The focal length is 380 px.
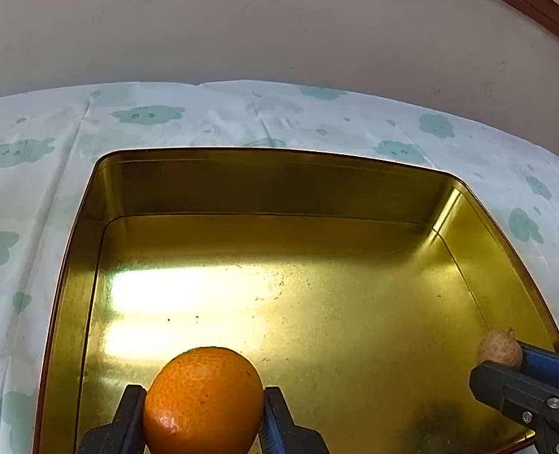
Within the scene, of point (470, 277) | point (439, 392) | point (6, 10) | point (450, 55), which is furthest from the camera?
point (450, 55)

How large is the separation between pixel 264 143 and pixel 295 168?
11.1 cm

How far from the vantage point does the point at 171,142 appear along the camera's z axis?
303 millimetres

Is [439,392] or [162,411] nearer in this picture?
[162,411]

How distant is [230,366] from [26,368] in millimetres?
111

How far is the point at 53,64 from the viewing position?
1.471 feet

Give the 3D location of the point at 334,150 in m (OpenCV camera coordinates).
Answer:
(0.051, -0.071, 0.342)

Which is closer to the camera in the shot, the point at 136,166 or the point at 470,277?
the point at 136,166

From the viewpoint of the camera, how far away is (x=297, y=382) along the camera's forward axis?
165 millimetres

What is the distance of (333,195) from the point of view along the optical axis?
0.786 feet

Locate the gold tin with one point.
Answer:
(101, 225)

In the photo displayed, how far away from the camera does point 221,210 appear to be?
23.2cm

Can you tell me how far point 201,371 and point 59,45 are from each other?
1.766ft

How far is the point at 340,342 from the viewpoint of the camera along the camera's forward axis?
0.187 m

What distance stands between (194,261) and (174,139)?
0.143m

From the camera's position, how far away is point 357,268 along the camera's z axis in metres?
0.230

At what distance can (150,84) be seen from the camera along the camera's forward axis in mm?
386

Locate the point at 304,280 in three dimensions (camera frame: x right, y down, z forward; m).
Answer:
(0.014, 0.030, 0.213)
